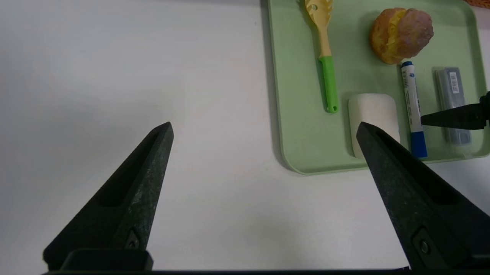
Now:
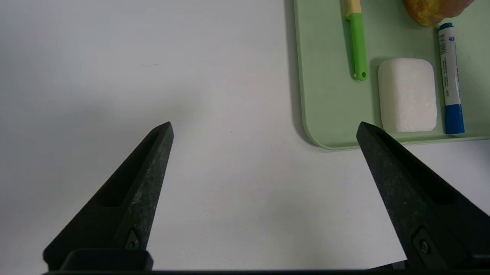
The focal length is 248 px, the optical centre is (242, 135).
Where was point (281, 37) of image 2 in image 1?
[261, 77]
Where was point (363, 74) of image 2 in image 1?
[335, 107]
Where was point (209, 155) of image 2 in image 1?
[199, 181]
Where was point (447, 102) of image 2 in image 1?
[411, 129]
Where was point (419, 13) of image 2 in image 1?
[382, 53]
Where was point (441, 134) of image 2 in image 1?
hidden
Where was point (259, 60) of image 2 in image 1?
[242, 97]
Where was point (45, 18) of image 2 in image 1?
[61, 68]
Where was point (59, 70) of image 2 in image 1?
[71, 111]
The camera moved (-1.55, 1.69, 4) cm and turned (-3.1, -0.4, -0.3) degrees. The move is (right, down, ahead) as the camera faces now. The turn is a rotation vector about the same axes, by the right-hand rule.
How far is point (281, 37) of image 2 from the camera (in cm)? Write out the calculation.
In image 1: (261, 77)
Lens distortion: small
With the camera's turn undone = (261, 77) rotated by (3.1, 0.4, 0.3) degrees = (263, 63)
Disparity in y = 63 − 37 = 26 px
Pixels from centre = 63 − 135 = -72 px
Depth = (focal length × move down − pixels from centre × move ahead) ÷ disparity = (248 × 1.69 − (-72) × 4) ÷ 26 = (419.12 − (-288)) ÷ 26 = 707.12 ÷ 26 = 27.2 cm
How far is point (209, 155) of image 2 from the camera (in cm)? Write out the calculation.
In image 1: (199, 181)
Lens distortion: small
With the camera's turn undone = (199, 181) rotated by (3.1, 0.4, 0.3) degrees = (201, 167)
Disparity in y = 167 − 155 = 12 px
Pixels from centre = 167 − 135 = 32 px
Depth = (focal length × move down − pixels from centre × move ahead) ÷ disparity = (248 × 1.69 − 32 × 4) ÷ 12 = (419.12 − 128) ÷ 12 = 291.12 ÷ 12 = 24.3 cm
